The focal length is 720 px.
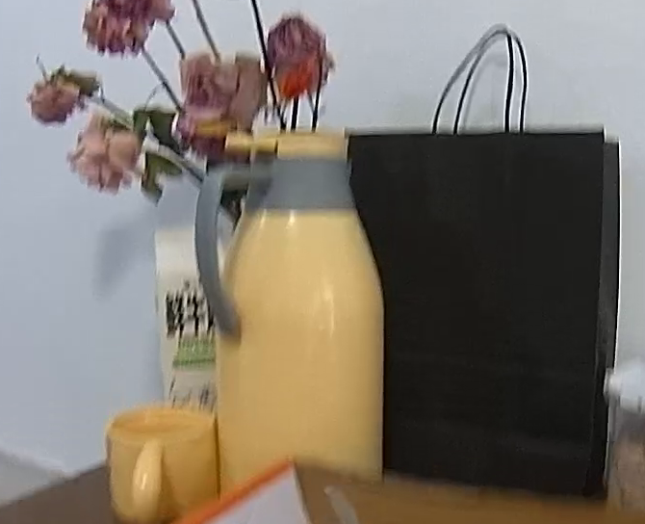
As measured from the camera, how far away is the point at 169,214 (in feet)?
3.018

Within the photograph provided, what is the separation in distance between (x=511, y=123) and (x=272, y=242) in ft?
0.974

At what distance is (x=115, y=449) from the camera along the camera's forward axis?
56.3 centimetres

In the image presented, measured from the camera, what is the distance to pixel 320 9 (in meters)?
0.799

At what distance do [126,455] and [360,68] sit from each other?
0.477 m

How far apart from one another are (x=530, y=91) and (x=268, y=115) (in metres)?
0.259

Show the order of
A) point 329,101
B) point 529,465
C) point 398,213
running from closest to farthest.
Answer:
1. point 529,465
2. point 398,213
3. point 329,101

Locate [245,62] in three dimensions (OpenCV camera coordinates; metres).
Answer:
(-0.069, -0.179, 0.621)

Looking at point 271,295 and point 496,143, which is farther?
point 496,143

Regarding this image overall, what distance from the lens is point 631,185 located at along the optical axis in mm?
641

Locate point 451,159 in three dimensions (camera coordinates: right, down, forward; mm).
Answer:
(113, -92, 625)

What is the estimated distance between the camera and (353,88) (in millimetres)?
783

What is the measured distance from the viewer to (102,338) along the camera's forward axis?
1.015m

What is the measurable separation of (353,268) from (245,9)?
0.447 m

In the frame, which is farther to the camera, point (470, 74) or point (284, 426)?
point (470, 74)

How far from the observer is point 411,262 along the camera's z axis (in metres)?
0.649

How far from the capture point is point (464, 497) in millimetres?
456

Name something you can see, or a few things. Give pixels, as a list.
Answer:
- thin pale strip (348, 522)
